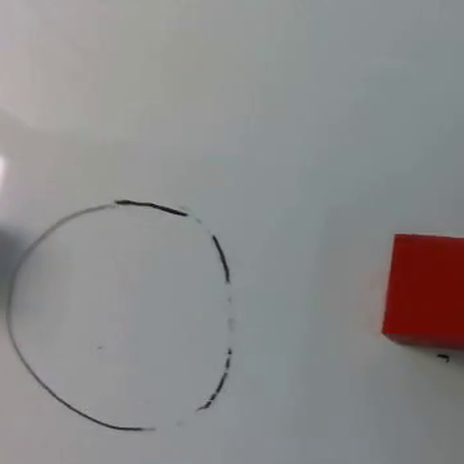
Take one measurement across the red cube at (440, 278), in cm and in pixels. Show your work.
True size: about 5.3 cm
Edge pixels: (434, 347), (445, 236)
Size in pixels = sqrt((445 - 434)^2 + (347 - 236)^2) = 112 px
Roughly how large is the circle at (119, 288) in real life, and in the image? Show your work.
True size: about 13.4 cm
Edge pixels: (119, 201), (119, 430)
Size in pixels = 430 - 201 = 229 px
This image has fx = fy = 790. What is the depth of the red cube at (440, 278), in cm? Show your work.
Distance from the camera = focal length * true size / size in pixels = 790 * 5.3 / 112 = 37.4 cm
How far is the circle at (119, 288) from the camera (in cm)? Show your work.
Distance from the camera = focal length * true size / size in pixels = 790 * 13.4 / 229 = 46.2 cm
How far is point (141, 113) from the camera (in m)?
0.479
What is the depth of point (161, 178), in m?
0.467
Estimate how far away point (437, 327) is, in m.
0.367
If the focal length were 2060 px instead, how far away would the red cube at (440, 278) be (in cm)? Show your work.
Distance from the camera = focal length * true size / size in pixels = 2060 * 5.3 / 112 = 97.5 cm
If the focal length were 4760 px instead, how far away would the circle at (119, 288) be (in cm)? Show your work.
Distance from the camera = focal length * true size / size in pixels = 4760 * 13.4 / 229 = 278.5 cm
